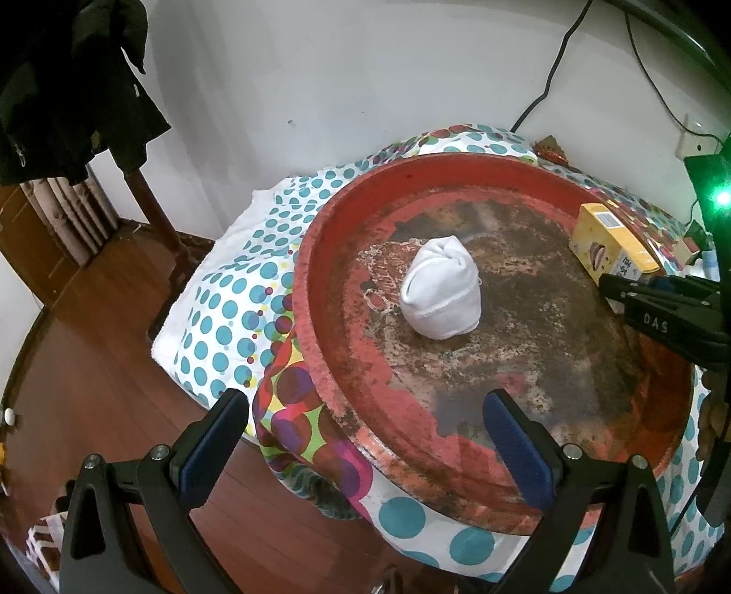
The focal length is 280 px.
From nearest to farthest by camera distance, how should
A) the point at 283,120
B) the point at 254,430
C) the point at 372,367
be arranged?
the point at 372,367 → the point at 254,430 → the point at 283,120

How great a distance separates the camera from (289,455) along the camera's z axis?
197mm

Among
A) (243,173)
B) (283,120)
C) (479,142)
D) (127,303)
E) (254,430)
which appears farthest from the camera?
(127,303)

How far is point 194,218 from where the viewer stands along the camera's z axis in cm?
99.1

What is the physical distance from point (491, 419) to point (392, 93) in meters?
0.499

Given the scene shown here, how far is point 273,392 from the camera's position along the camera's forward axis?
0.533 feet

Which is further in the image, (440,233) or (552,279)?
(440,233)

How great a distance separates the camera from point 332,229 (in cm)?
20.9

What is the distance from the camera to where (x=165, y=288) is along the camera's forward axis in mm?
1080

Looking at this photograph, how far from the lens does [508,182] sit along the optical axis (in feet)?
0.892

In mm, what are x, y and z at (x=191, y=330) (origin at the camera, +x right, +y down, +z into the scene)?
(-247, 45, 346)

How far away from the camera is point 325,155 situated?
21.91 inches

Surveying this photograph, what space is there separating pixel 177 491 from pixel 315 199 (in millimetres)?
545

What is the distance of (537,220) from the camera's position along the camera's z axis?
247mm

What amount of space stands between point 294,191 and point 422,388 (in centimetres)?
51.1

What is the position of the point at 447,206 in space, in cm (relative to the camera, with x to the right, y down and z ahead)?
(8.0, -9.0, 26.3)

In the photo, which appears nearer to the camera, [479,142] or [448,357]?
[448,357]

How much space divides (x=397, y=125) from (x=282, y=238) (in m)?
0.292

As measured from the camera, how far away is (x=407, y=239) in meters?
0.236

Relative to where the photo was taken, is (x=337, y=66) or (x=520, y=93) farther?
(x=337, y=66)

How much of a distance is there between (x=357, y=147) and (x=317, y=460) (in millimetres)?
541

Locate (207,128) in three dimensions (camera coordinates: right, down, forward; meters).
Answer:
(-0.436, -0.472, 0.596)

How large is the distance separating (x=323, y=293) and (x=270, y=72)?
1.776 feet
